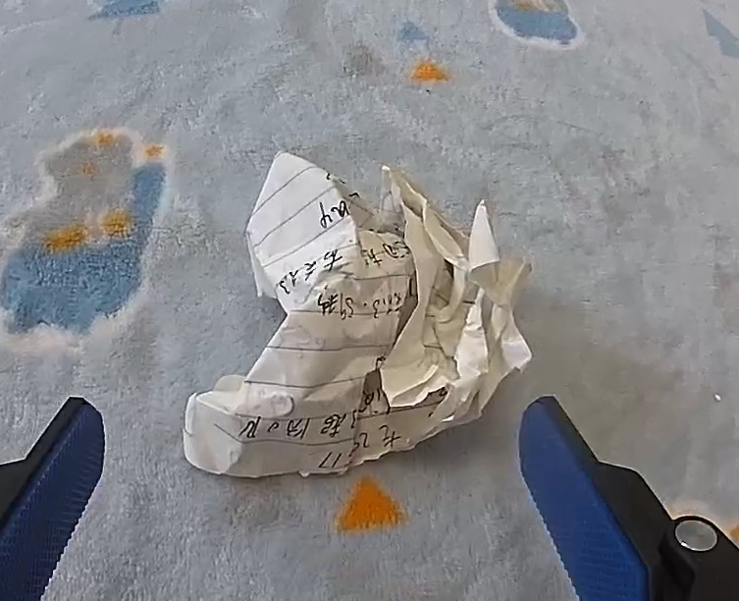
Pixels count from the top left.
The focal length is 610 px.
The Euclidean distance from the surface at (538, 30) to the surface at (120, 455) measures 259 millimetres.
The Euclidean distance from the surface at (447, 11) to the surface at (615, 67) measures 87 millimetres.
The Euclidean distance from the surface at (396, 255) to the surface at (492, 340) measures 29 millimetres.
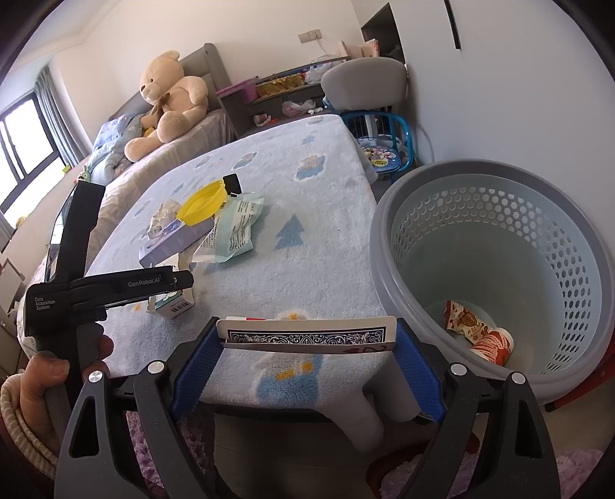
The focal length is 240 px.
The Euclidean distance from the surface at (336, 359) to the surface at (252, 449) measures 562 millimetres.
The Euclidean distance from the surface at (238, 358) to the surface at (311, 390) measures 65 millimetres.
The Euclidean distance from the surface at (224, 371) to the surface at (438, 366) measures 156 millimetres.
